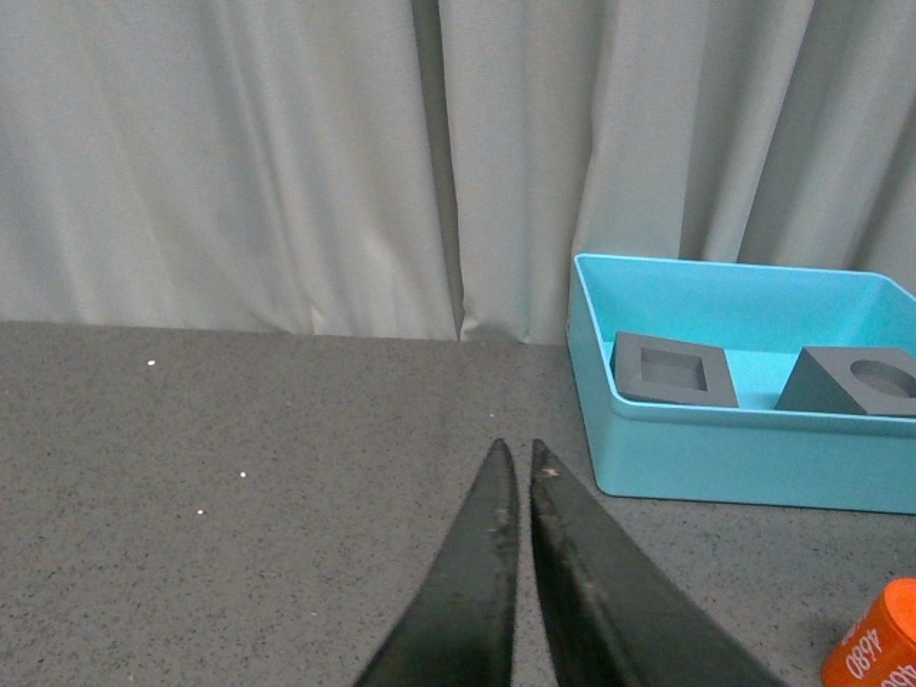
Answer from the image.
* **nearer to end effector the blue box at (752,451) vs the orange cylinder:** The orange cylinder.
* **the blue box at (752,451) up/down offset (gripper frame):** Down: 20 cm.
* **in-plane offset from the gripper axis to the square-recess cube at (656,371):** Right: 15 cm, then down: 18 cm.
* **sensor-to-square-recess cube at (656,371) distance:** 47 cm.
